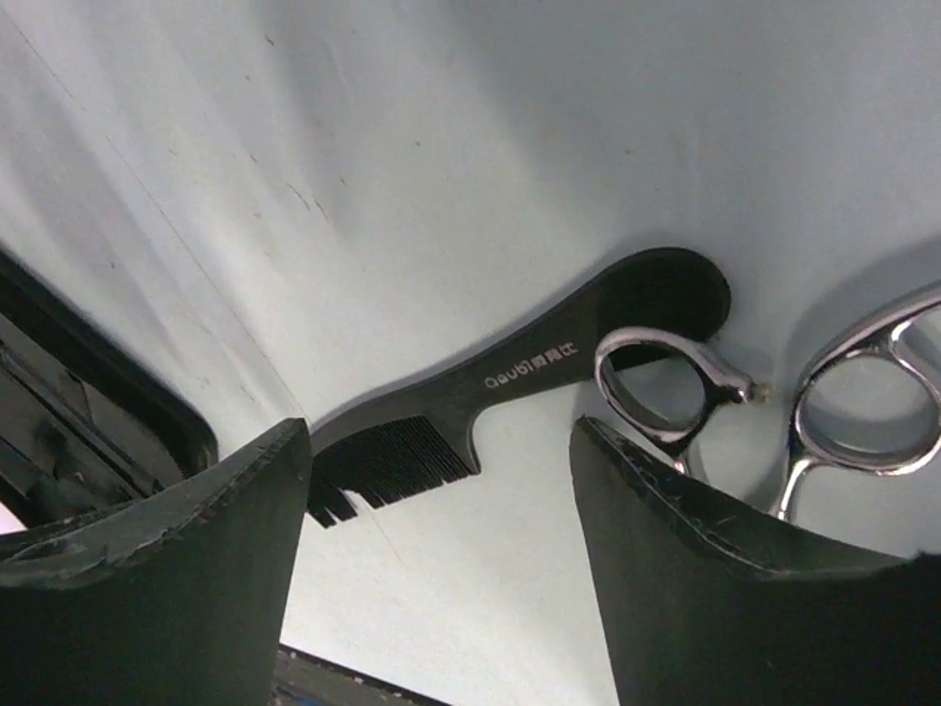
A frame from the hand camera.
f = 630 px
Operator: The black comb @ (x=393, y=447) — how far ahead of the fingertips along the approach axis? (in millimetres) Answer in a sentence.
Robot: The along-axis distance from the fingertips to the black comb @ (x=393, y=447) works out to 24 mm.
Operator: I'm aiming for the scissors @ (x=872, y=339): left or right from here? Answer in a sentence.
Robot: In the photo, the scissors @ (x=872, y=339) is found to the right of the gripper.
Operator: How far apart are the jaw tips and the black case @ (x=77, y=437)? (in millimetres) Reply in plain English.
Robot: Straight-line range from the fingertips to the black case @ (x=77, y=437): 332 mm.
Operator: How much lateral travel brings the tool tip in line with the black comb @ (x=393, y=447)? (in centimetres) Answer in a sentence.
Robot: Relative to the jaws, the side-to-side position of the black comb @ (x=393, y=447) is 1.5 cm to the left.
